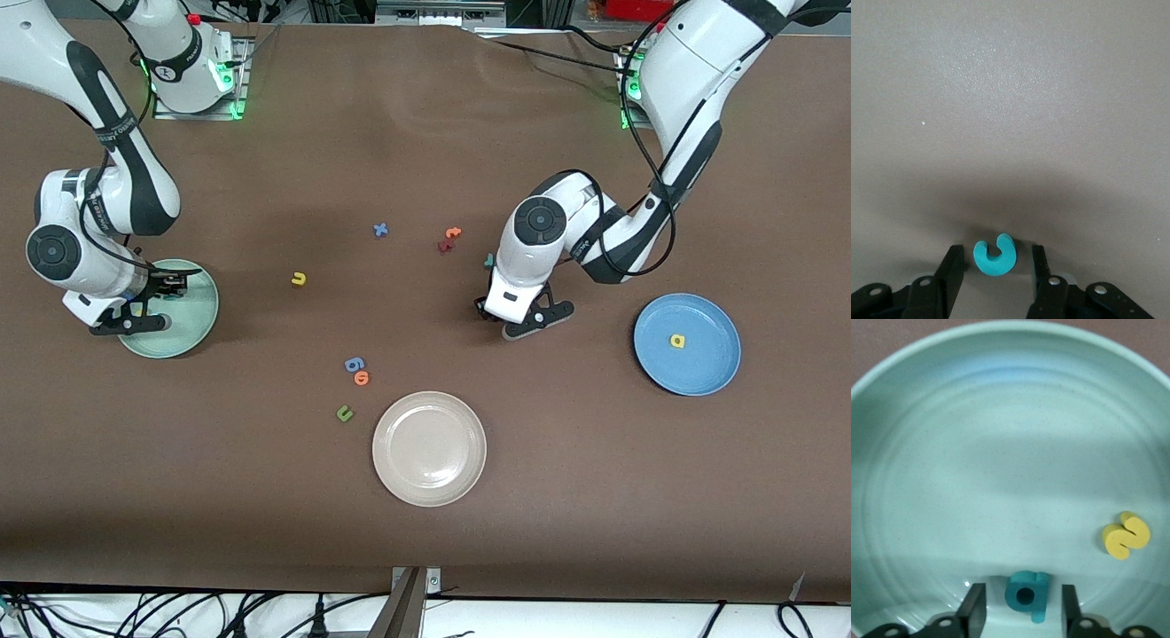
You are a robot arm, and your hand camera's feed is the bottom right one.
How much should the hand move in the plane normal to the approach direction to point right at the green plate near (894, 452)?
=> It needs 6.0 cm to the left and 8.4 cm up.
